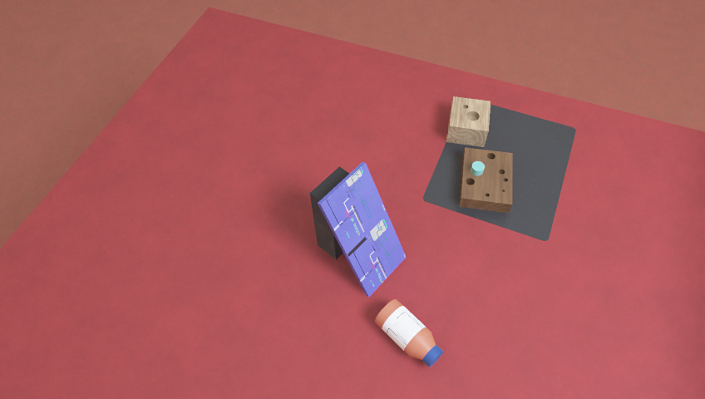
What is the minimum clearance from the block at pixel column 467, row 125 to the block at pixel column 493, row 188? approx. 1 inch
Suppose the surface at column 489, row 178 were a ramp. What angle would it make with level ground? approx. 0°
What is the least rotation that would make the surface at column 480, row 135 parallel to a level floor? approx. 90°
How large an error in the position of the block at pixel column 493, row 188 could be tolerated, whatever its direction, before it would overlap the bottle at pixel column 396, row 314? approx. 9 inches
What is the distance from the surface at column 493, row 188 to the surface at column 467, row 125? approx. 5 inches
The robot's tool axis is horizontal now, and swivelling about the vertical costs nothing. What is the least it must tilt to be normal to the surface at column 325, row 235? approx. 0°
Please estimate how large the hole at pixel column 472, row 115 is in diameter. approx. 1 inch
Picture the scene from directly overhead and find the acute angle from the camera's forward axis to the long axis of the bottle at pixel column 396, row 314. approx. 42°
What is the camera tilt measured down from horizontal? approx. 56°
